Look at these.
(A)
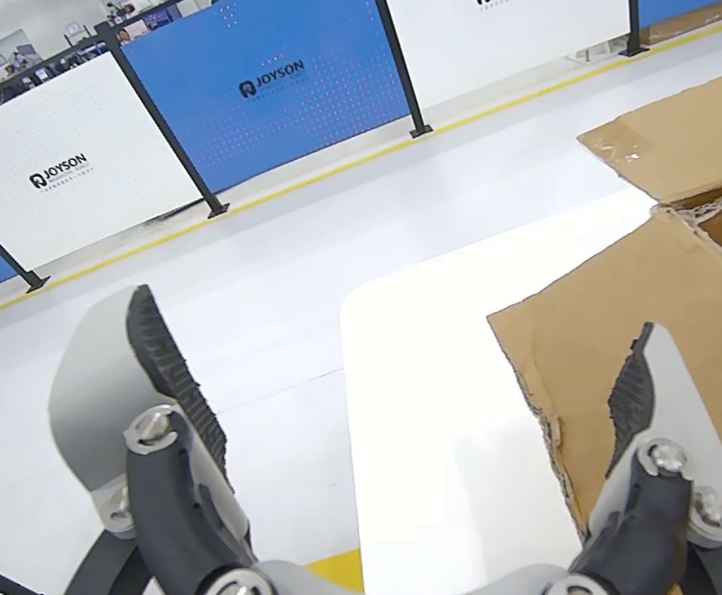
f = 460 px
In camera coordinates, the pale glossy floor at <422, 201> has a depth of 2.23 m.
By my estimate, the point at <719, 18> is 2.67 m from the camera.
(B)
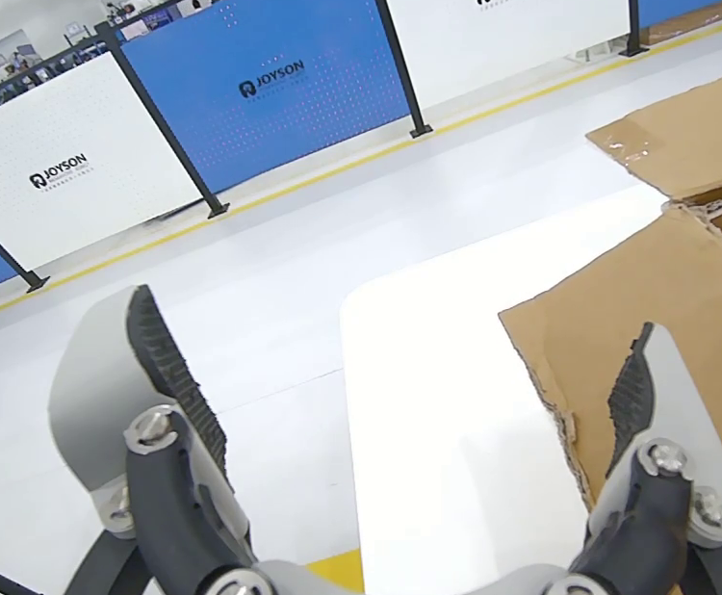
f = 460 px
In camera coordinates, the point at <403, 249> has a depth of 1.98 m.
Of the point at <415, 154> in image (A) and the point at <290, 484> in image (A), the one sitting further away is the point at <415, 154> in image (A).
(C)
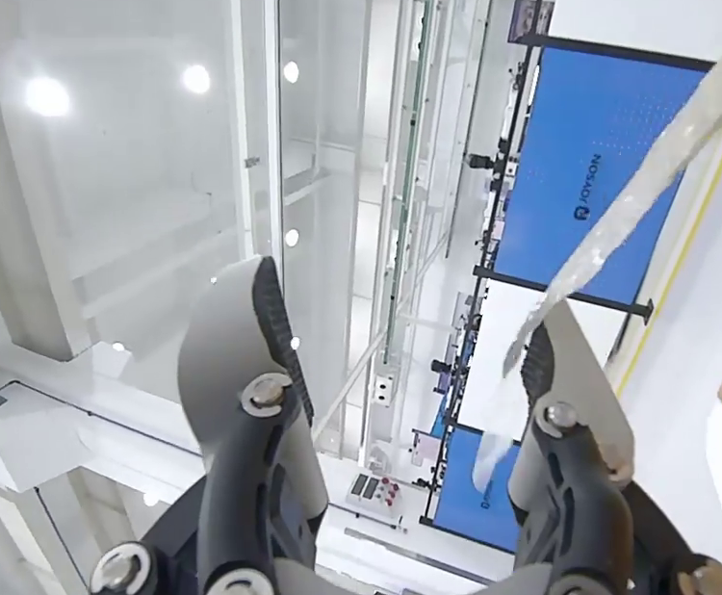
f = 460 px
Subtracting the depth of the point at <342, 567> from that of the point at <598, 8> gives -2.10 m.
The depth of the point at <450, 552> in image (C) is 4.03 m.
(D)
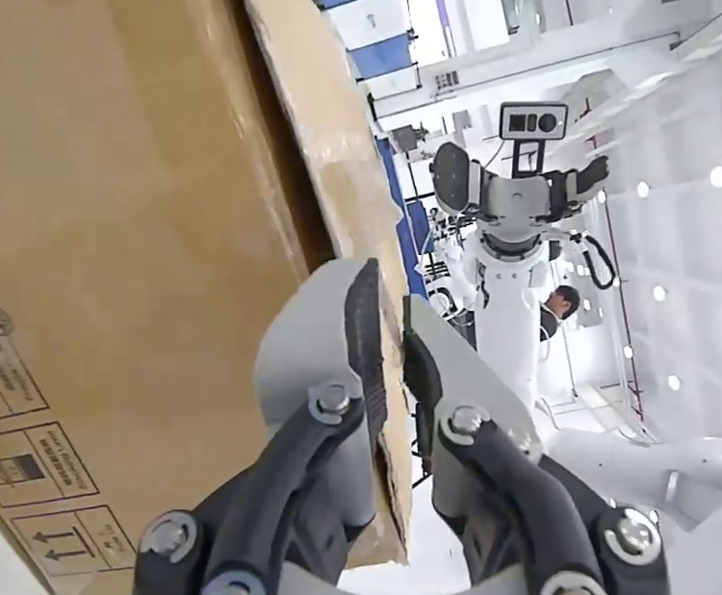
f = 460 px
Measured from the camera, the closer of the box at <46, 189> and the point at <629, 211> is the box at <46, 189>.
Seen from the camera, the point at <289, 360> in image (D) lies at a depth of 0.09 m.
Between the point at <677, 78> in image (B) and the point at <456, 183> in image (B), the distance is 1.37 m.
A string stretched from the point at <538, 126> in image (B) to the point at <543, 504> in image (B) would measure 2.50 m.
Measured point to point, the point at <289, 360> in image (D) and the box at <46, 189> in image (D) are 0.10 m apart.
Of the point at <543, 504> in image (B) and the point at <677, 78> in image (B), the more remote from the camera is the point at <677, 78> in image (B).
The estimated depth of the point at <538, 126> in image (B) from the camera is 2.41 m.
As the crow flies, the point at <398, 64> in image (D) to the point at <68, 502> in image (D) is 7.45 m.
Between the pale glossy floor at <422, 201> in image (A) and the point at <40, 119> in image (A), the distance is 2.22 m.
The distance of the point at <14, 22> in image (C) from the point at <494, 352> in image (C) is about 5.76 m.
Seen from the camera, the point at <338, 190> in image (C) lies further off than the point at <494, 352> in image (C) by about 5.51 m.
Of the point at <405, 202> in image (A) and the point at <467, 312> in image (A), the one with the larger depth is the point at <405, 202> in image (A).
